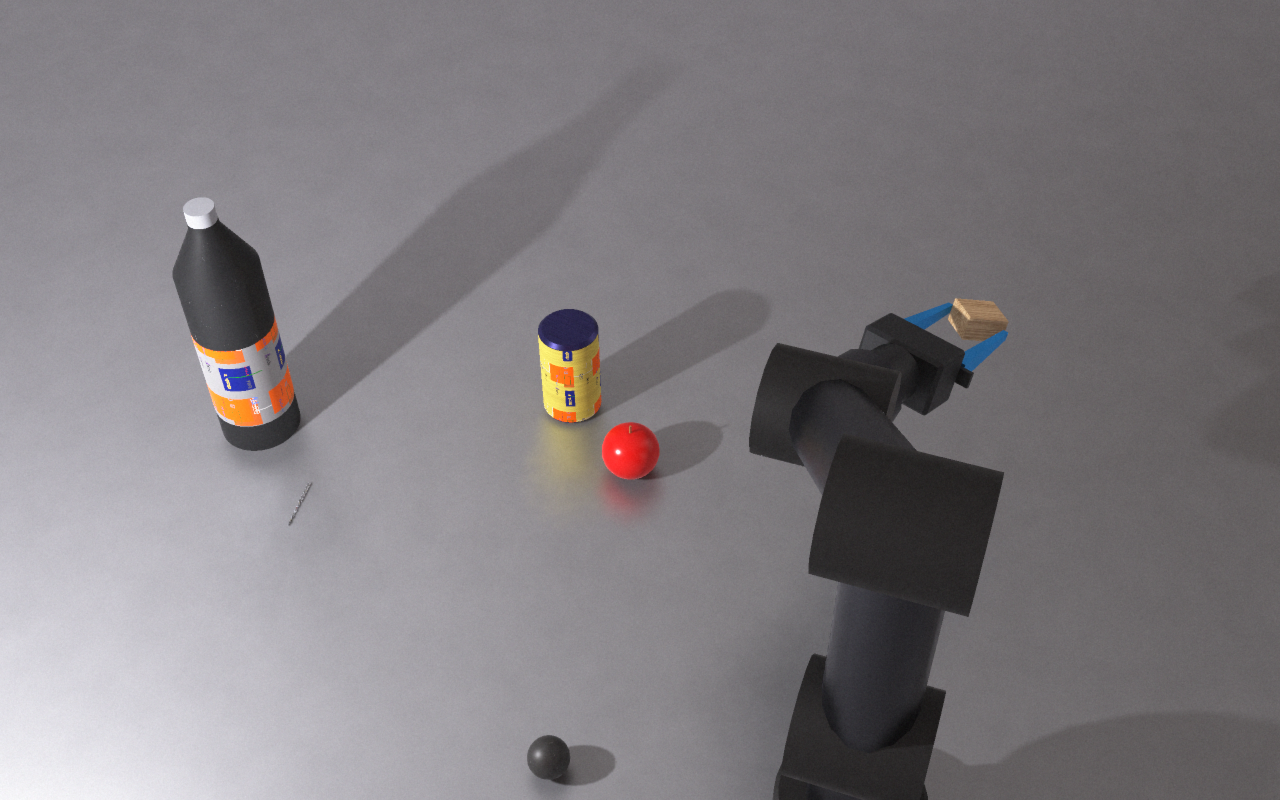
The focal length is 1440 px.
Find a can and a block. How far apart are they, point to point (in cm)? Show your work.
Can: pixel (570, 365), depth ≈ 156.5 cm
Block: pixel (976, 319), depth ≈ 149.2 cm
Difference across the image ≈ 42.6 cm
Depth difference = 156.5 − 149.2 = 7.3 cm
Total distance = √(difference across the image² + depth difference²) = √(42.6² + 7.3²) = 43.2 cm
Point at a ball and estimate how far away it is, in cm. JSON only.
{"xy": [548, 757], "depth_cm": 130.2}
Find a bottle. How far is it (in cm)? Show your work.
Pixel: (234, 332)
Opposite edges: (191, 335), (273, 311)
Size in the image = √((273 − 191)² + (335 − 311)²) = 85 px
True size ≈ 8.6 cm
Distance = focal length × true size / size in the image = 1440 × 8.6 / 85 = 145.7 cm
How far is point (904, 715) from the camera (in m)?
1.119
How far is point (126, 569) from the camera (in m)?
1.499
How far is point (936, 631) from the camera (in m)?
1.061
